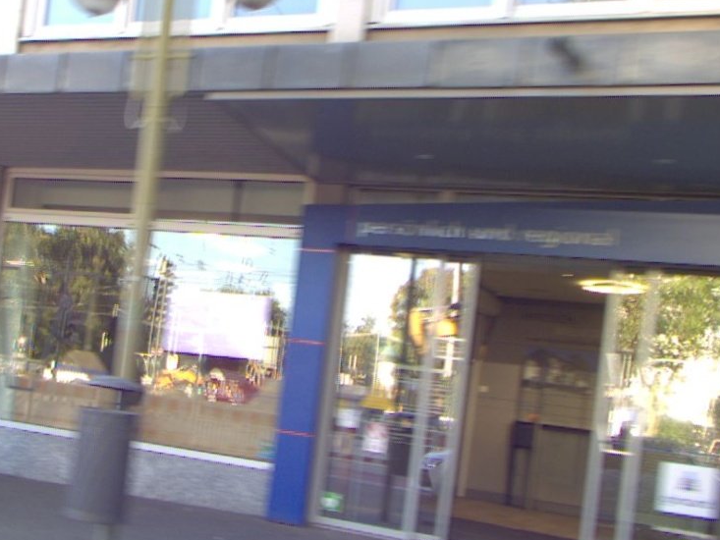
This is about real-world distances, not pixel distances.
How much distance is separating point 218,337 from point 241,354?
11.6 inches

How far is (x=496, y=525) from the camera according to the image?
10.6 metres

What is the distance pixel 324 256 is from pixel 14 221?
135 inches

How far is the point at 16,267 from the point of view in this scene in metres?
10.0

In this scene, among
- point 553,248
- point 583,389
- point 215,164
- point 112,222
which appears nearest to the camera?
point 553,248

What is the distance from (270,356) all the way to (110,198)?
95.5 inches

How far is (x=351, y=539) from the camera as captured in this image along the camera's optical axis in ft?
26.3

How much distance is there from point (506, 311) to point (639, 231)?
5854 millimetres

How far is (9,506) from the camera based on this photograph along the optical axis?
776 centimetres

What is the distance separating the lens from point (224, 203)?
958cm

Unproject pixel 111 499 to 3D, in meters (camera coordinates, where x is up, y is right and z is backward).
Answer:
(-1.16, -1.31, -4.91)

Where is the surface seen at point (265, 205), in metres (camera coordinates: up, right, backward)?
(0.59, -0.93, -9.48)

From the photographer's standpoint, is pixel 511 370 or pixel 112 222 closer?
pixel 112 222

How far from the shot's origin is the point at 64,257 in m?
14.4

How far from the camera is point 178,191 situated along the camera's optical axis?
9714 mm

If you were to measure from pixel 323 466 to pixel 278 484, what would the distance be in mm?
454

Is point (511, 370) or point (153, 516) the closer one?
point (153, 516)

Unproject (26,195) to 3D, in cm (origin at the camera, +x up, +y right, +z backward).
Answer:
(79, -357, -1010)

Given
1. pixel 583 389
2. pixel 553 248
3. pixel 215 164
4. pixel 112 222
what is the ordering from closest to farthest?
pixel 553 248 → pixel 215 164 → pixel 112 222 → pixel 583 389

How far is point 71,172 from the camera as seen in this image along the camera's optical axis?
9480 mm

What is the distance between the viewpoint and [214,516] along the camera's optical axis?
8.36 m

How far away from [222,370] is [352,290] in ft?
5.43
